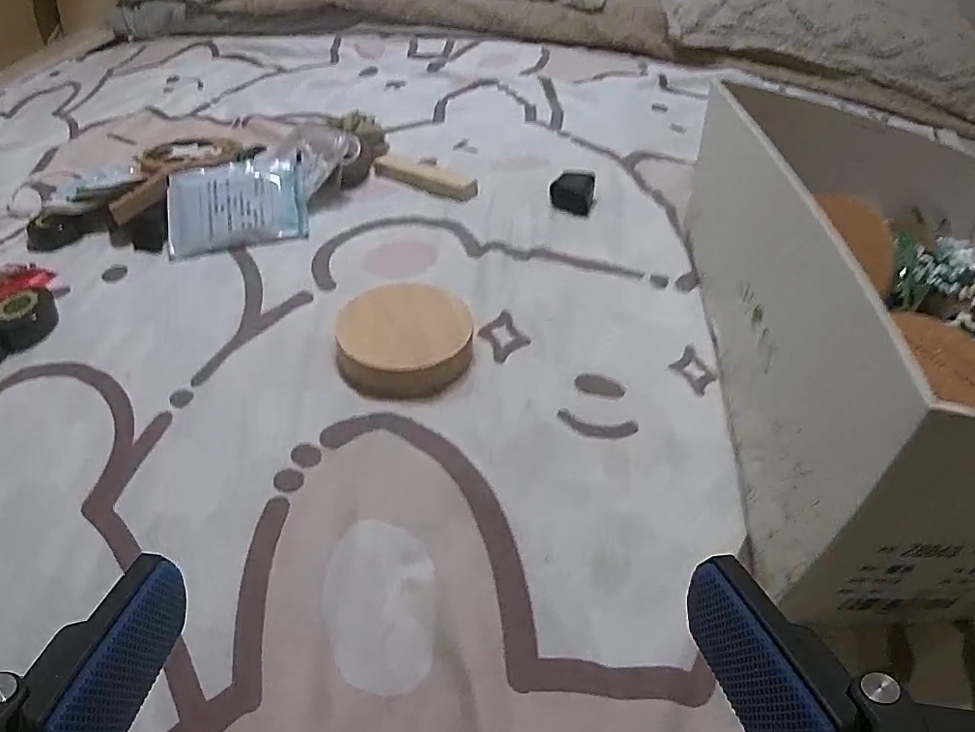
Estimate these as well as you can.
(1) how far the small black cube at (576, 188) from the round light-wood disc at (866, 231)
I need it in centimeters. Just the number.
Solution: 20.7
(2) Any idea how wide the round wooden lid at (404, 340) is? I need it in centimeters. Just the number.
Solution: 6.4
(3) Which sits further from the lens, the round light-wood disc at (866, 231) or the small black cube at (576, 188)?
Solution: small black cube
